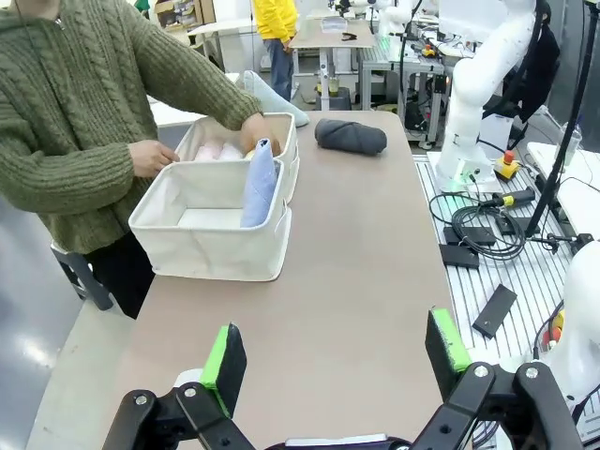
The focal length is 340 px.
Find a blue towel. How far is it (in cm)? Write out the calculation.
Position in the image: (261, 182)
Edge pixels: (246, 181), (275, 187)
Size in the image = sqrt((275 - 246)**2 + (187 - 181)**2) = 30 px
Actual size ~ 5.8 cm
Depth = focal length * actual size / size in the image = 340 * 5.8 / 30 = 65.7 cm
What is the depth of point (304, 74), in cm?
385.9
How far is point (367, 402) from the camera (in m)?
0.46
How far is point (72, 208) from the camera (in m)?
0.56
